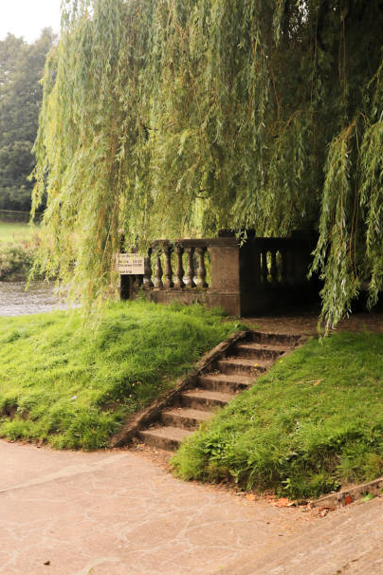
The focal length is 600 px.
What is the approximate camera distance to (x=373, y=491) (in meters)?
4.95

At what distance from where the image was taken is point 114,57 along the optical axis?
324 inches

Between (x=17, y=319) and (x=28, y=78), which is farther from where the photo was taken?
(x=28, y=78)

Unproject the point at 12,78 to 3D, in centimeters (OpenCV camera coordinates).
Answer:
(-1289, -1508, 4352)

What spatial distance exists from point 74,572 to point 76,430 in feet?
11.4

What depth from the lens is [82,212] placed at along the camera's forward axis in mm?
8745

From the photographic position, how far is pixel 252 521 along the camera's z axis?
199 inches

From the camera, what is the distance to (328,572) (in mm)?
3098

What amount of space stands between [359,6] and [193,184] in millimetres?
3168

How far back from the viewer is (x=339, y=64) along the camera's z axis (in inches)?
300

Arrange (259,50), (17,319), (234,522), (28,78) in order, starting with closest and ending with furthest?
(234,522) → (259,50) → (17,319) → (28,78)

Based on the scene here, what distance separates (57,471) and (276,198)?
437 cm

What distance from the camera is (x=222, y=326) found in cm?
957

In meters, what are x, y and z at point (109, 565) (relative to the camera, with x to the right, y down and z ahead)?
(-0.60, 2.02, 4.39)

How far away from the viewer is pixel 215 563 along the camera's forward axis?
4.32 m

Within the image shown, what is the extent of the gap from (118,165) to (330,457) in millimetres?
4989

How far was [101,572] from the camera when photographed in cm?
427

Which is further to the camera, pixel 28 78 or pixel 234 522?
pixel 28 78

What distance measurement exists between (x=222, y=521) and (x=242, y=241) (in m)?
5.11

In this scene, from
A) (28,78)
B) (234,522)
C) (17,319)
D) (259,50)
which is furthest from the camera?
(28,78)

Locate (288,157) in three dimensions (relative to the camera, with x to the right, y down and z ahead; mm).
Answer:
(1225, -1631, 7596)

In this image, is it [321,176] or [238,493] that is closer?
[238,493]

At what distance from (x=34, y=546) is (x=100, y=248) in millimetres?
4567
